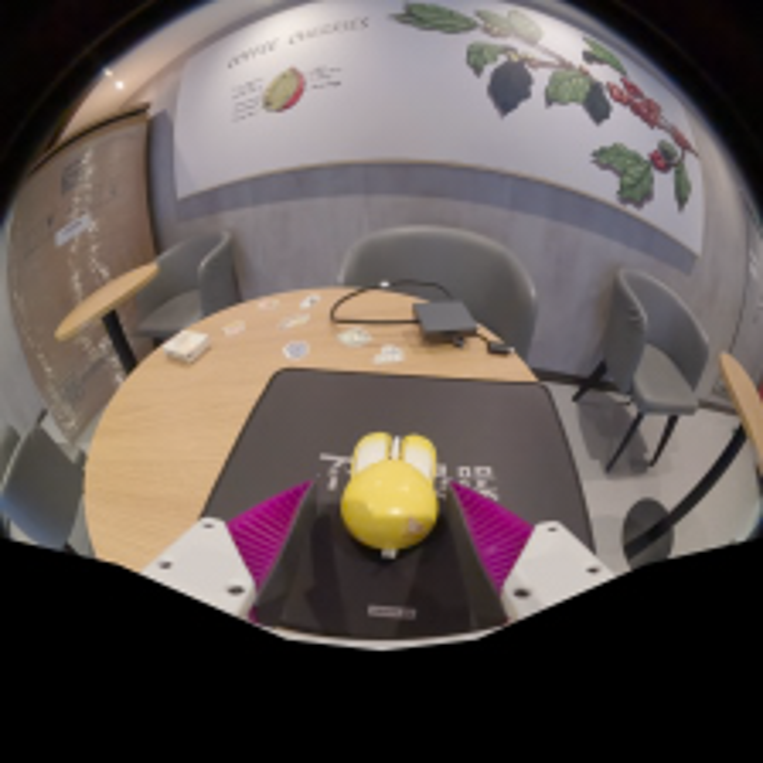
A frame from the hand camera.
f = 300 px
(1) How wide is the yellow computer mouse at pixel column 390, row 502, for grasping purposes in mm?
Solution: Roughly 55 mm.
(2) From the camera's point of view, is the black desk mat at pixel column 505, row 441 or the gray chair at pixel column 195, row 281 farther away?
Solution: The gray chair.
